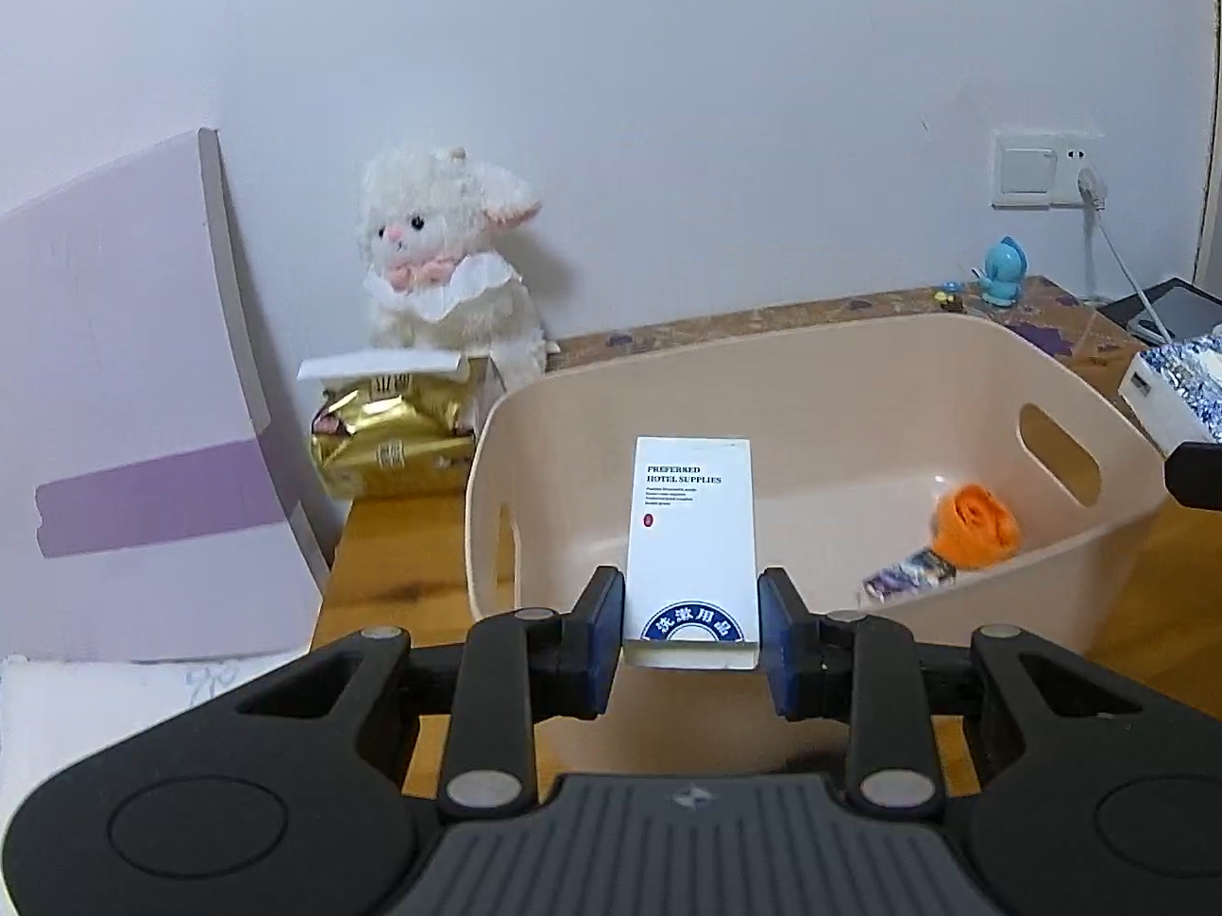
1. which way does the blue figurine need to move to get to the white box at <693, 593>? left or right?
left
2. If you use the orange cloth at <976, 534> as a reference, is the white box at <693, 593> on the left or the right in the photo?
left
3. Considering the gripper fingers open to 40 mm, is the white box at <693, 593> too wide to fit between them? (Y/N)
N
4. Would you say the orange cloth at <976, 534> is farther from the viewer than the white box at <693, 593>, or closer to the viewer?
farther
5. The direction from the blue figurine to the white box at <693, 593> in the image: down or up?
down
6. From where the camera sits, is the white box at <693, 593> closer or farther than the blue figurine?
closer
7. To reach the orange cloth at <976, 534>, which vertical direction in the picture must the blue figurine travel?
down
